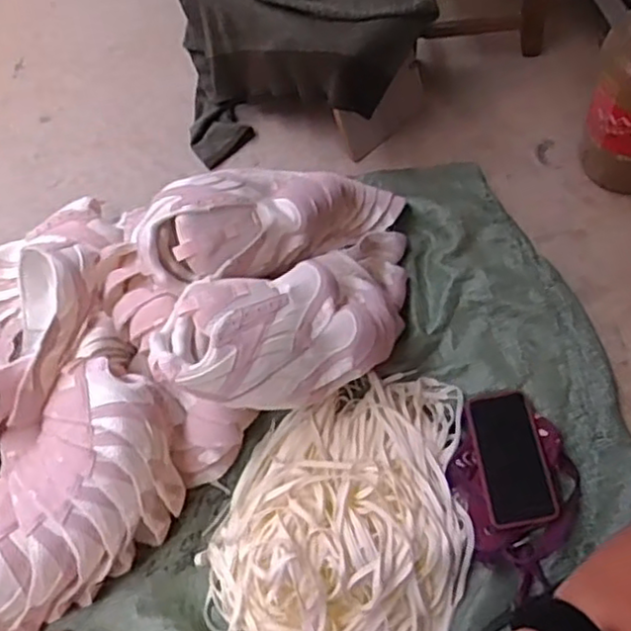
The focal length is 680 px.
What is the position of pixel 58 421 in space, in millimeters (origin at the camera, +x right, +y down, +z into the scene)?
(-278, 113, 795)

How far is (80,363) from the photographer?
2.765 ft

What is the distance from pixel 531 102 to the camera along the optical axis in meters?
1.205

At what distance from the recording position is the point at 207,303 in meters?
0.743

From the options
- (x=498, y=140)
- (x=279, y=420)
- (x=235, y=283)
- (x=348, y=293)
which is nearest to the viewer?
(x=235, y=283)

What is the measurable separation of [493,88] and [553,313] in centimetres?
51.4

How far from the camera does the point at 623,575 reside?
307mm

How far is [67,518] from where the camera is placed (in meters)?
0.783

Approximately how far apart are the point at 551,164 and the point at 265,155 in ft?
1.665

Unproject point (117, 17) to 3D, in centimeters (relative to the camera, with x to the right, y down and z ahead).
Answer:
(-41.0, -62.8, 142.2)

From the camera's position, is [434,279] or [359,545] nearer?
[359,545]

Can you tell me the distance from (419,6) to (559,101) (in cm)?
37.6

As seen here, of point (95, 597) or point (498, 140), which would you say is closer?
point (95, 597)

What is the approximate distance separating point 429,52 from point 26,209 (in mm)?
799

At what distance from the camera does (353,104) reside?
100.7cm

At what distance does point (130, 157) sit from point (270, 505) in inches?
28.00

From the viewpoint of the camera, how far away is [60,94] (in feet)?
4.405

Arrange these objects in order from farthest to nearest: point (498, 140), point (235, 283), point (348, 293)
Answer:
point (498, 140), point (348, 293), point (235, 283)

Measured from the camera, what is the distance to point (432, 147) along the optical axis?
116.0 cm

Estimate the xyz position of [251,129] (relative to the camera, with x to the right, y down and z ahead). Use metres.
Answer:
(-0.112, -0.342, 1.225)

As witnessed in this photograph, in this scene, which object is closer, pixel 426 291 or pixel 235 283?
pixel 235 283

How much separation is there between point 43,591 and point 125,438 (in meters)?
0.182

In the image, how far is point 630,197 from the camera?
1089mm
